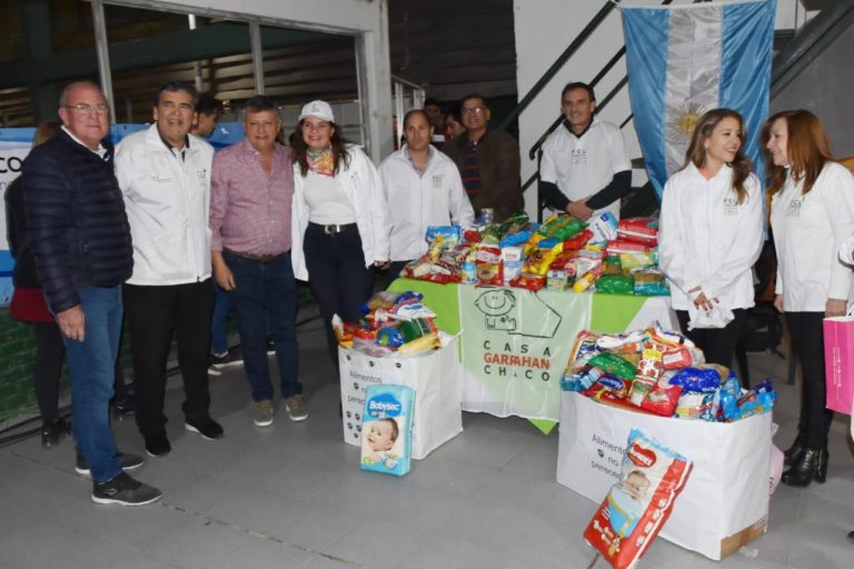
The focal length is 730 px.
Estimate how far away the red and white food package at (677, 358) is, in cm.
256.8
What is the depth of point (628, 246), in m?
3.300
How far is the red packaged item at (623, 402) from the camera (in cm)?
258.8
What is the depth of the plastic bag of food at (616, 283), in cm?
318.0
